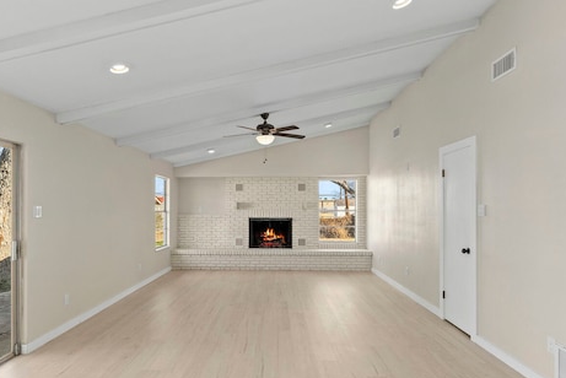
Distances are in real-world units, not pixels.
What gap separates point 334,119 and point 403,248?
2.67 m

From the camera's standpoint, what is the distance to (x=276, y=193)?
887 cm

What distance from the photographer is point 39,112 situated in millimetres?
3513

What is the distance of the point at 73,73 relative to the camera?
9.65ft

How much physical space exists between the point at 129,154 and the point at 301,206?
436 cm

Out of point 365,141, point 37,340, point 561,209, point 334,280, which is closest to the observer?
point 561,209

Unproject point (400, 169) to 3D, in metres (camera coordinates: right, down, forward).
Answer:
(1.92, -0.29, 6.24)

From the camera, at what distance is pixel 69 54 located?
2.65m

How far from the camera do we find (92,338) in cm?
361

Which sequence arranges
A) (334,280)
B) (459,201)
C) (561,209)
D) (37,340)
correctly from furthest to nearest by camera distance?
(334,280), (459,201), (37,340), (561,209)

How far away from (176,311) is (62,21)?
3.61 m

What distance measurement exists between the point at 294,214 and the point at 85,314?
212 inches

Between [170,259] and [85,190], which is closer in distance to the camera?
[85,190]

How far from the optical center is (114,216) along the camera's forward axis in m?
5.16

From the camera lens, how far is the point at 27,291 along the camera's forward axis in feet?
10.6

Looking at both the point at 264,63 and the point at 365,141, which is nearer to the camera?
the point at 264,63

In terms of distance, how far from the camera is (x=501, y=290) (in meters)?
3.31

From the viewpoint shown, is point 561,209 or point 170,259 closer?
point 561,209

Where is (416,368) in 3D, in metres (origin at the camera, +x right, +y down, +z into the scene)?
(1.10, 1.50, 3.04)

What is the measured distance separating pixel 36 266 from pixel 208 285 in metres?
3.37

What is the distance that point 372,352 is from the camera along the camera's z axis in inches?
133

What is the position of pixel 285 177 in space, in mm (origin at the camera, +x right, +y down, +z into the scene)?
(37, -257, 8833)

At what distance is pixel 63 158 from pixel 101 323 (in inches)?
76.2
